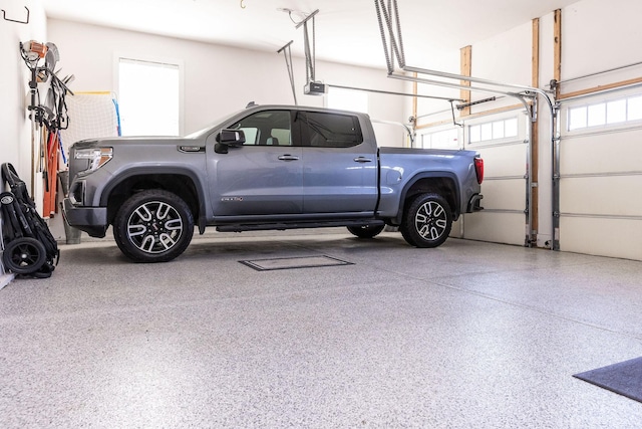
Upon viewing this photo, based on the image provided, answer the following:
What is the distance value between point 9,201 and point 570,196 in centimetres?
633

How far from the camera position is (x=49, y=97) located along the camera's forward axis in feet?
18.9

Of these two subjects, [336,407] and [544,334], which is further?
[544,334]

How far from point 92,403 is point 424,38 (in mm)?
7281

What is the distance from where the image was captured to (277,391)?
1.60 meters

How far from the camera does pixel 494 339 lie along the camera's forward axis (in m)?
2.22

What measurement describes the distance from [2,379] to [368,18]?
20.7ft

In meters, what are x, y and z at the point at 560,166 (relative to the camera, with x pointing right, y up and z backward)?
(3.30, 0.66, -6.16)

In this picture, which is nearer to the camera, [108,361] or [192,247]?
[108,361]

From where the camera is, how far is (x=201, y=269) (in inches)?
162

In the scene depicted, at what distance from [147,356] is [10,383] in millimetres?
487

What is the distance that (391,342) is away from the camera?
2.15 metres

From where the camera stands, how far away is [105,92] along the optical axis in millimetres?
6434

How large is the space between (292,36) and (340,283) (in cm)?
511

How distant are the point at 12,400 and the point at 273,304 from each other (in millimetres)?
1535

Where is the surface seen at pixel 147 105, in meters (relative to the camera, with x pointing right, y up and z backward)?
(-2.80, 1.75, -7.23)

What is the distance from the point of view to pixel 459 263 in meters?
4.73

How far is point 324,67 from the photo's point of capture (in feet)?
28.2

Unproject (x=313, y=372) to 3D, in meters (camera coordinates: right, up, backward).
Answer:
(-0.03, -0.63, -1.78)

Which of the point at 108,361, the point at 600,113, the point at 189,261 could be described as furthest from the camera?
the point at 600,113

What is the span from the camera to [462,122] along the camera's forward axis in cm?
779

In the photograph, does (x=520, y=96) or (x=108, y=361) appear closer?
(x=108, y=361)

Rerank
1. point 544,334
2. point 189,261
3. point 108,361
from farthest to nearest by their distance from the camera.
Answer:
point 189,261 > point 544,334 > point 108,361
